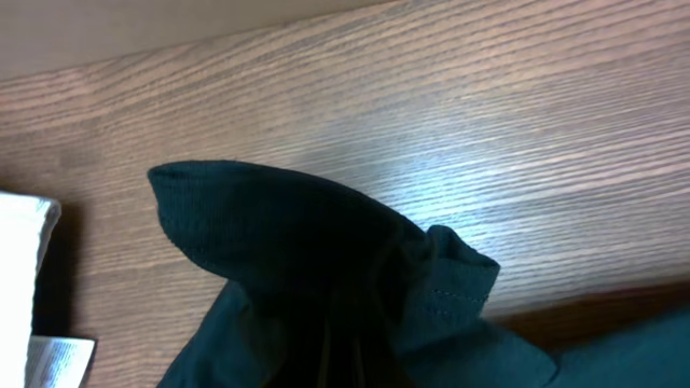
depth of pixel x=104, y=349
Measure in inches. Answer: 9.9 inches
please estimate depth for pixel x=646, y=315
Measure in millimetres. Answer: 222 millimetres
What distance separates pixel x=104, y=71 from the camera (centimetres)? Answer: 27.3 centimetres
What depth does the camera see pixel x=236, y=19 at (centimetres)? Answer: 24.6 centimetres
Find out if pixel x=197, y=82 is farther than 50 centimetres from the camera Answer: no
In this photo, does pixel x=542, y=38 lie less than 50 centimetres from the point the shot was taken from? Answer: yes
